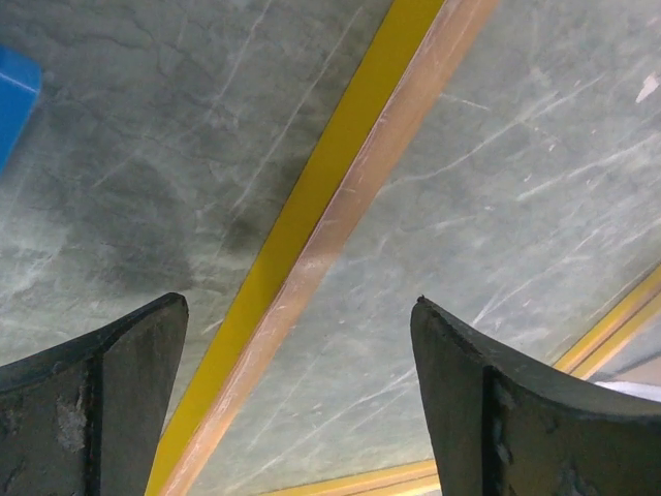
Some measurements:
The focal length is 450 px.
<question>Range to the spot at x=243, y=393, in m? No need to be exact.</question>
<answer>0.20 metres.</answer>
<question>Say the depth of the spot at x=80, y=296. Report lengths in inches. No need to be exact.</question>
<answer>6 inches.</answer>
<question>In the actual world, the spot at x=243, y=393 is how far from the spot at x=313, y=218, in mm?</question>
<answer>94 millimetres.</answer>
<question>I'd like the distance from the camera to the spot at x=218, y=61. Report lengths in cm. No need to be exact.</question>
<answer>11 centimetres.</answer>
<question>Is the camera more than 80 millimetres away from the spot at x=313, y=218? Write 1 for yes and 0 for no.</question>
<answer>1</answer>
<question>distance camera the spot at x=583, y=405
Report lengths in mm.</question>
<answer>64 millimetres.</answer>
